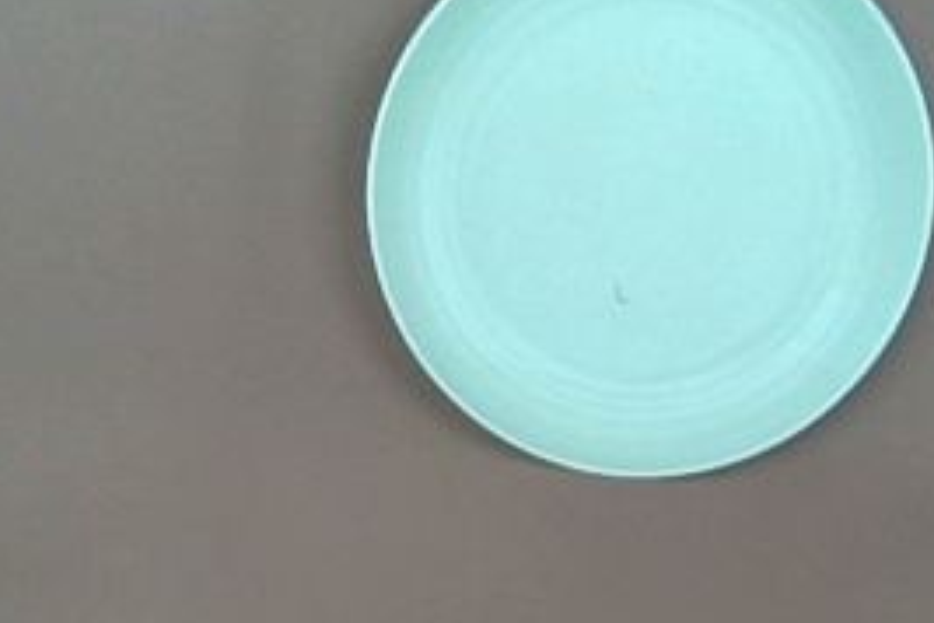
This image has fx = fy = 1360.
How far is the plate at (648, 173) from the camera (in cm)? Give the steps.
Real span: about 22.5 cm
Opposite edges: (369, 187), (932, 187)
Apparent span = 932 - 369 = 563 px
Depth = focal length * real span / apparent span = 1360 * 22.5 / 563 = 54.4 cm
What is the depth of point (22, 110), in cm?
55.9
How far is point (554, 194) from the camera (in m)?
0.56
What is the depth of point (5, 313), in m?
0.58
